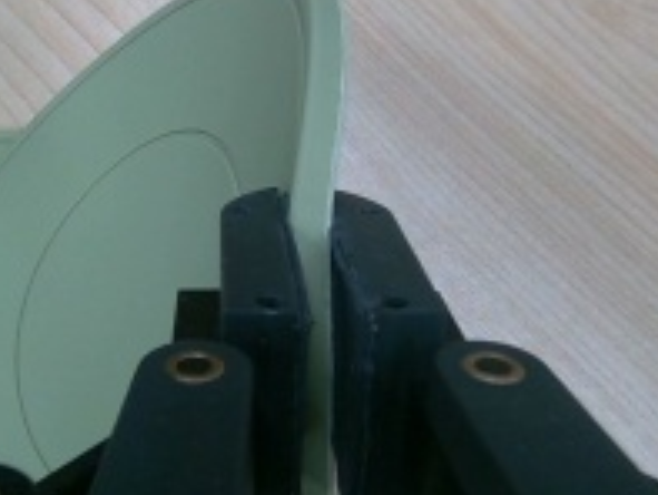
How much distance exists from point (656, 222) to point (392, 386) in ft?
0.478

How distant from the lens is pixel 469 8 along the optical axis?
224 millimetres

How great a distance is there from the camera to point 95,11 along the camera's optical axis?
234 mm

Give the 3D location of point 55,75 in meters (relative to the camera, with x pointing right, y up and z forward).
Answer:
(-0.090, 0.057, 0.227)

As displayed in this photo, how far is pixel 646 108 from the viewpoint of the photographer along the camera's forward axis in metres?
0.210

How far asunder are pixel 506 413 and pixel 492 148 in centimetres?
15.2

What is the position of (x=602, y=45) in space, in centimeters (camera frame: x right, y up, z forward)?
(7.8, 5.9, 21.7)

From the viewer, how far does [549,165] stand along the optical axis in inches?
8.14

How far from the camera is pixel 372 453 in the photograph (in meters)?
0.079

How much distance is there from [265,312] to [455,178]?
14.1cm

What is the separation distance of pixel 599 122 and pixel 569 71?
1.8cm

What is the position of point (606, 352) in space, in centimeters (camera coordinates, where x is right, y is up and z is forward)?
(6.7, -2.5, 19.0)

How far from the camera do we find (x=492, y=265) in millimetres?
199

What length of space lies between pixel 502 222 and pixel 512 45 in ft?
0.184

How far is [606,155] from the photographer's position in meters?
0.206

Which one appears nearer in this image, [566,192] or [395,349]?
[395,349]

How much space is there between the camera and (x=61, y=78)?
22.6 centimetres

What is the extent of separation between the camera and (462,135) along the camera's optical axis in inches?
8.31

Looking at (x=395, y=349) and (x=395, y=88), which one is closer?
(x=395, y=349)

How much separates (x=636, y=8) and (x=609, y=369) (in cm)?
10.7
